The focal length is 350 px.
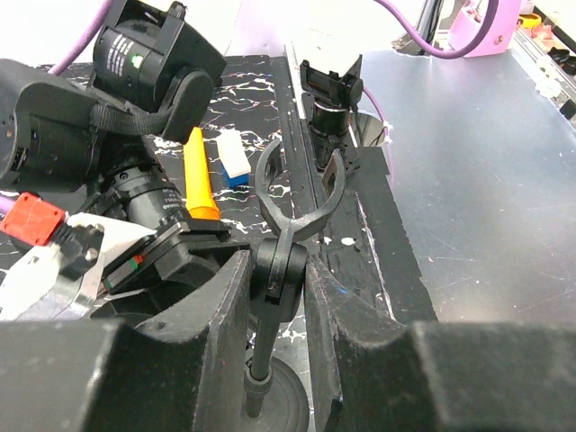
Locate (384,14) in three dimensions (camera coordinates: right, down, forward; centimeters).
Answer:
(22.5, -44.4, 75.9)

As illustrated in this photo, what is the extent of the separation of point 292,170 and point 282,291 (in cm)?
44.5

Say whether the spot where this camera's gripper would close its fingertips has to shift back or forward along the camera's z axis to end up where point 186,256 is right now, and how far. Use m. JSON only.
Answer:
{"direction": "forward", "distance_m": 0.053}

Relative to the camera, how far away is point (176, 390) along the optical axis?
5.4cm

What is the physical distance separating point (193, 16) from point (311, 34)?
0.256 m

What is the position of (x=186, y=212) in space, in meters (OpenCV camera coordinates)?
(-0.069, -0.004, 0.258)

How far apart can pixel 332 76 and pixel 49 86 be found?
0.374m

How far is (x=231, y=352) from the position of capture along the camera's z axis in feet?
0.291

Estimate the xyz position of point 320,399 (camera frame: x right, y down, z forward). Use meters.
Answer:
(0.009, 0.043, 0.084)

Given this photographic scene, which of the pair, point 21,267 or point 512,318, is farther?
point 512,318

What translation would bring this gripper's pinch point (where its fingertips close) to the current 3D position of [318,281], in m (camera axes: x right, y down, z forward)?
(0.013, 0.001, -0.040)

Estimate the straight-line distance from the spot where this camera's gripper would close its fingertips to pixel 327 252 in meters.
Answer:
0.344

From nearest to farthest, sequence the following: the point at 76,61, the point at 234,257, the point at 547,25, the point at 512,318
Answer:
1. the point at 234,257
2. the point at 512,318
3. the point at 76,61
4. the point at 547,25

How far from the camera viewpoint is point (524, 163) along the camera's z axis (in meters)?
0.591

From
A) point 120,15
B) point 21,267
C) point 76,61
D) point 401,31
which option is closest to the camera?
point 21,267

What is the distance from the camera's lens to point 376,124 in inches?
24.92

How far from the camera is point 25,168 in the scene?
18.7 centimetres

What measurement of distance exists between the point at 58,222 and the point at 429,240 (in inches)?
17.98

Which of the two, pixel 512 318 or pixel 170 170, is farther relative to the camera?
pixel 170 170

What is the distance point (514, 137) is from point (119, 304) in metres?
0.692

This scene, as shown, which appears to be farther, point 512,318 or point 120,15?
point 512,318

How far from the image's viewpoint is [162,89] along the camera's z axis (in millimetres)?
231

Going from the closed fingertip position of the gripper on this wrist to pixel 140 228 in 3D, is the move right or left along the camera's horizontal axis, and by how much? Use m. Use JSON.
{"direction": "left", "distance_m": 0.083}

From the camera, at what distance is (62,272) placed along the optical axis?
0.159 metres

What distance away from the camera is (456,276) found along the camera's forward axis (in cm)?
46.4

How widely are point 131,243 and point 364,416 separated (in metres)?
0.179

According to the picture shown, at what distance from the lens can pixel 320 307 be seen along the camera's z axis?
0.091 metres
